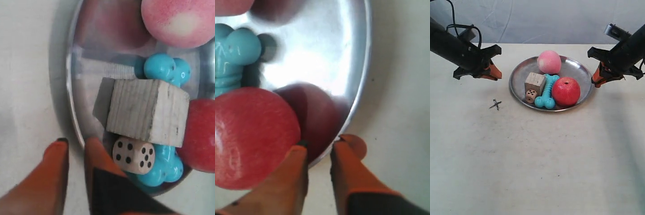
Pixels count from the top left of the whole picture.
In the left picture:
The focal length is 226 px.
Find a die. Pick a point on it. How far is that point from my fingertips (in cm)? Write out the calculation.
Where the fingertips would meet: at (78, 154), depth ≈ 12.0 cm
Die: at (133, 154), depth ≈ 20.0 cm
Ahead = object depth - fingertip depth = 20.0 - 12.0 = 8.0 cm
Right of the fingertips ≈ 4.9 cm
Down from the fingertips ≈ 2.1 cm
Distance = sqrt(ahead^2 + right^2 + down^2) = sqrt(8.0^2 + 4.9^2 + 2.1^2) = 9.6 cm
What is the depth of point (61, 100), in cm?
18.6
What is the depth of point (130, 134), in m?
0.19
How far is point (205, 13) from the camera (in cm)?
18.9
